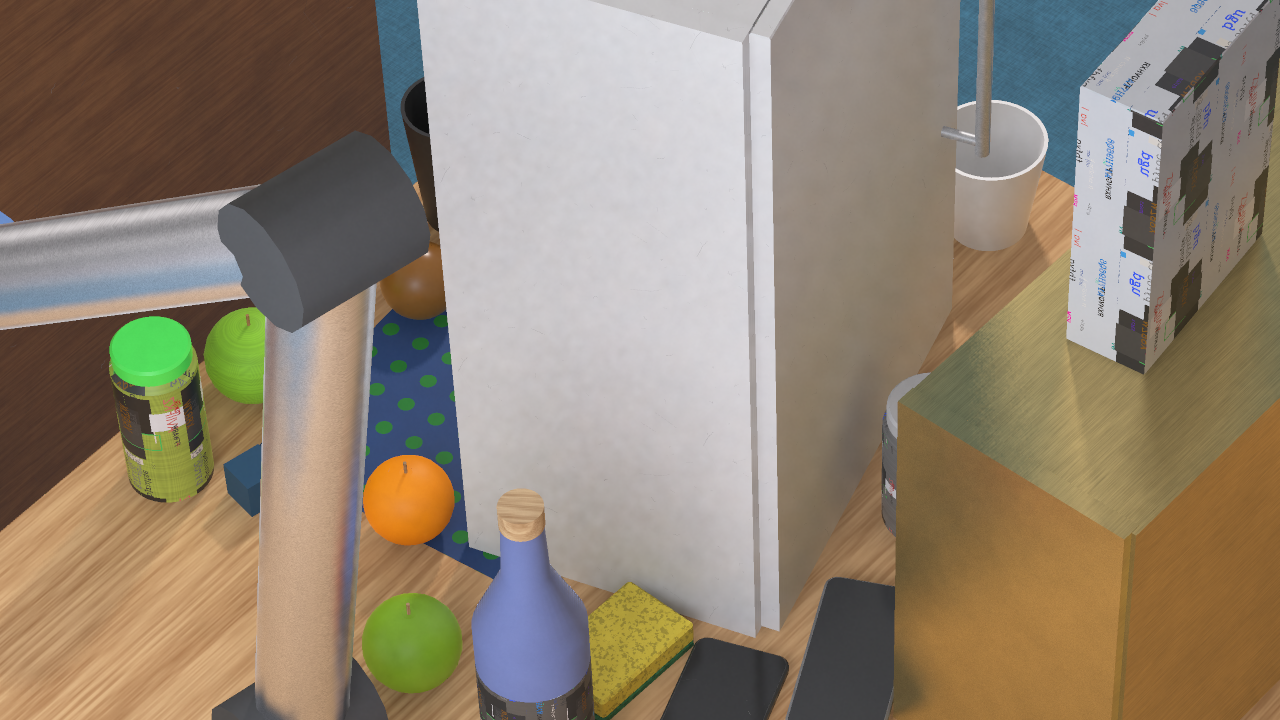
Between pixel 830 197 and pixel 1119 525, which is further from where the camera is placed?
pixel 830 197

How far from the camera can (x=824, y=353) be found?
9.777 feet

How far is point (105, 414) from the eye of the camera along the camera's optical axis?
3862 millimetres

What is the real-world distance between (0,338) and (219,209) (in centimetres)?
127.7

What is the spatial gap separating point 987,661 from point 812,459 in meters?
0.215

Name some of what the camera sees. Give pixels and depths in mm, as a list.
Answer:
- jar (160, 409): 3101 mm
- ball (417, 287): 3254 mm

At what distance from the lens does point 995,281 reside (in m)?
3.304

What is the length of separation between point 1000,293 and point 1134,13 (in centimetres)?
146.0

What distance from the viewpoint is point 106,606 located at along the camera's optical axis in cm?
311.7

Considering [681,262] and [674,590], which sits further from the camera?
[674,590]

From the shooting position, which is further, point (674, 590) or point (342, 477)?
point (674, 590)

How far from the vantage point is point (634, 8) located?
2.683m

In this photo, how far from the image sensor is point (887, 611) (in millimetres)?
3079

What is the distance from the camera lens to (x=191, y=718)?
3045 millimetres

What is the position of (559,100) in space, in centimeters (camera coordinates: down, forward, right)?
(-16.3, 276.5, -5.1)

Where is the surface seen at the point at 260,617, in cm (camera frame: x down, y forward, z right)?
(16.1, 274.6, -23.7)

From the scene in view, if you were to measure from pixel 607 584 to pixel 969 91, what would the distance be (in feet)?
5.327

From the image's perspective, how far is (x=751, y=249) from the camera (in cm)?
280.1
